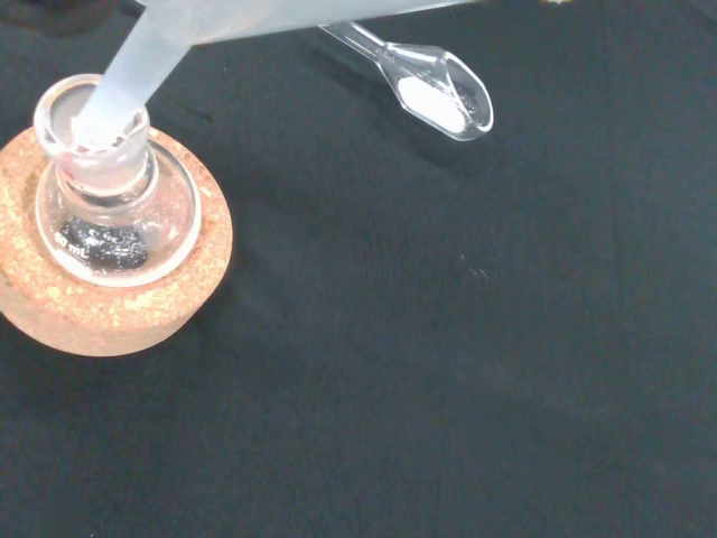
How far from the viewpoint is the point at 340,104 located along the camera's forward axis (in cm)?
33.3

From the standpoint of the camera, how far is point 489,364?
0.318 meters

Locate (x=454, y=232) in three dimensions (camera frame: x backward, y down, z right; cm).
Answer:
(-33.9, -1.9, 4.6)

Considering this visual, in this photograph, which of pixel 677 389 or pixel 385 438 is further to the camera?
pixel 677 389

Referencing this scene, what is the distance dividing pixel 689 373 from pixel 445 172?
184mm

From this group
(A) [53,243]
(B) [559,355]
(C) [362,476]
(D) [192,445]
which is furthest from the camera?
(B) [559,355]

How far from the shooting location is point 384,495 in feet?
0.870

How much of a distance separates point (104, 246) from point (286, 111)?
131mm

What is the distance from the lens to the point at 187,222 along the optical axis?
0.731 ft

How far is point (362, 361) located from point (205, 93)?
13.3 cm

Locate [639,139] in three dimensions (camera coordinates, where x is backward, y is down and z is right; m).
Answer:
(-0.460, -0.087, 0.185)

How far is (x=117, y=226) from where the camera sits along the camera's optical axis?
20.7 centimetres

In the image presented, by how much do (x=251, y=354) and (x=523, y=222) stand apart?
179 millimetres

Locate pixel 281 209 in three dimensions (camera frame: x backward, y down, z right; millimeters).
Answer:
(-292, -26, -34)

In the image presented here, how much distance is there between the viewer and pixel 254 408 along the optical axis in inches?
9.92

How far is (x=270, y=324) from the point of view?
26.8 centimetres

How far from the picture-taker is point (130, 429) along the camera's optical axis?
0.228 metres

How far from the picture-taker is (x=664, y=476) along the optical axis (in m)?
0.349

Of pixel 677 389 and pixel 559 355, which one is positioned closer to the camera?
pixel 559 355

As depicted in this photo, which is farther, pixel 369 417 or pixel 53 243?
pixel 369 417

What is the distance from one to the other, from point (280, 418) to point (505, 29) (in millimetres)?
296

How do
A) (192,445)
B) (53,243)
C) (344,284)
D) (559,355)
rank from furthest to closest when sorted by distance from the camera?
(559,355), (344,284), (192,445), (53,243)

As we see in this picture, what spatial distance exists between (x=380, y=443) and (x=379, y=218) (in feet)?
0.340
